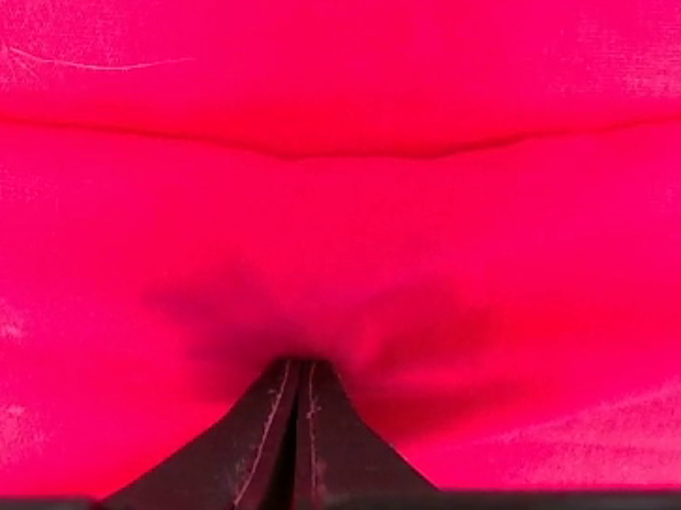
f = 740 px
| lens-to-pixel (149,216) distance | 4.9 inches |
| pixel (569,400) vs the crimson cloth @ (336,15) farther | pixel (569,400) |
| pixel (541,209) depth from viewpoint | 5.0 inches |
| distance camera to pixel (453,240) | 5.0 inches |
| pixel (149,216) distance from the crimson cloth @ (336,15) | 1.8 inches |
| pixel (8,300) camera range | 4.9 inches |
